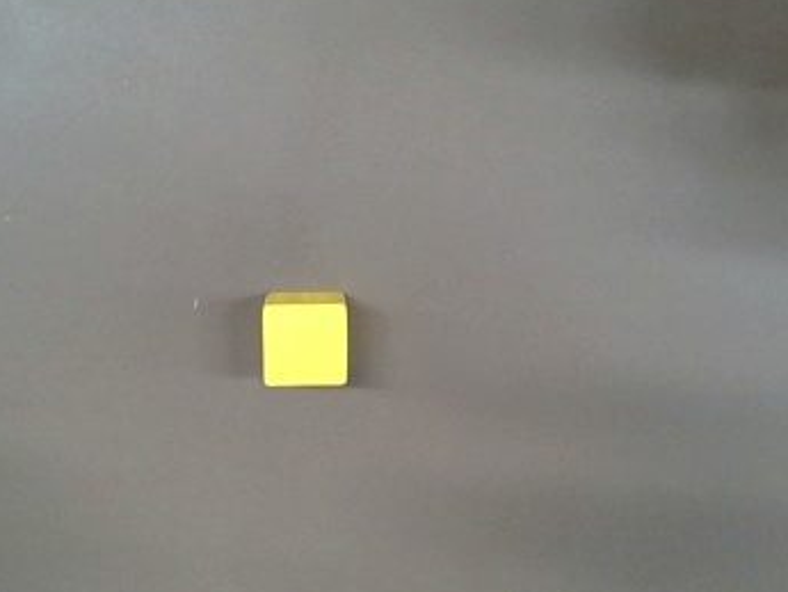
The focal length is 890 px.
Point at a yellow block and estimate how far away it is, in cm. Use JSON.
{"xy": [307, 325], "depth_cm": 52.1}
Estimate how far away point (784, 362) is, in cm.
57.2
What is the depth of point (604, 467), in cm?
58.5
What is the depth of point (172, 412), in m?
0.583
